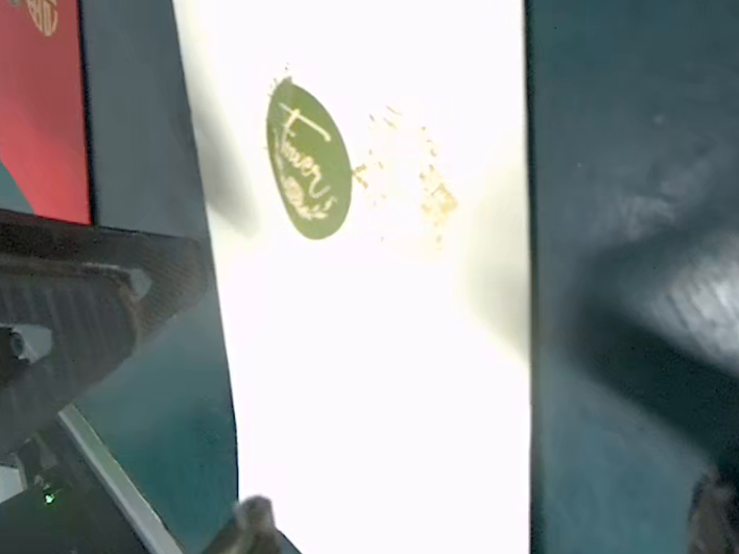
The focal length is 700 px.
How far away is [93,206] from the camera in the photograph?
26.6 centimetres

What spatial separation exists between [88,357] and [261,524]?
0.212 ft

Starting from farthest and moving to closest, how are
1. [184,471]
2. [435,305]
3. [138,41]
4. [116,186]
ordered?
[184,471]
[116,186]
[138,41]
[435,305]

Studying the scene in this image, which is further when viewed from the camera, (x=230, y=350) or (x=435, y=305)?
(x=230, y=350)

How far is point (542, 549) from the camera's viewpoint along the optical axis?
0.13 metres

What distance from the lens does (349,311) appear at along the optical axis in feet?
0.49

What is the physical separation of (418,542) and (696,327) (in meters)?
0.09

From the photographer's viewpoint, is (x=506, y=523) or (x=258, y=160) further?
(x=258, y=160)

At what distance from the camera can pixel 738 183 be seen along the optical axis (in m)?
0.07

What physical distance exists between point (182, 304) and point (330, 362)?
5.3cm

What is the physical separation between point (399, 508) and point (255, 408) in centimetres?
5.9

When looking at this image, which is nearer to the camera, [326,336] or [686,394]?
[686,394]

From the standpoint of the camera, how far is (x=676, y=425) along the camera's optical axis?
9.4 centimetres

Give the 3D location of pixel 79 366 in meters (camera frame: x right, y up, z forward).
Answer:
(-0.055, -0.015, 0.152)

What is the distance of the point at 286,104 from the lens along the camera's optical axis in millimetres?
145

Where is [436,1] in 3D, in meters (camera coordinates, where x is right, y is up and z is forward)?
(0.010, 0.039, 0.102)

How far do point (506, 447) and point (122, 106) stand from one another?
153 millimetres

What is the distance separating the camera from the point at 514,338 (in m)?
0.11

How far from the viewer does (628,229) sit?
0.09 m

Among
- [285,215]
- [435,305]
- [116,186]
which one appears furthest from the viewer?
[116,186]

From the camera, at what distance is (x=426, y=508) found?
0.496ft

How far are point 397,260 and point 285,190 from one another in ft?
0.12

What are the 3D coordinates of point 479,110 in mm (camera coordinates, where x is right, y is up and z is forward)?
(17, 24, 103)
